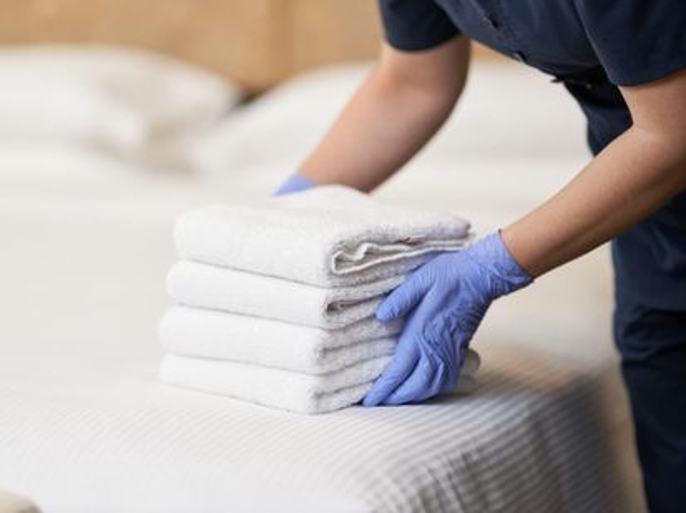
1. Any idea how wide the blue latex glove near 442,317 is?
0.09 metres.
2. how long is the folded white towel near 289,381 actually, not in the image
0.30 metres.
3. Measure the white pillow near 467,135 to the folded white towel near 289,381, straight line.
1.51 metres.
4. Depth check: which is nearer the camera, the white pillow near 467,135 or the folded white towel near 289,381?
The folded white towel.
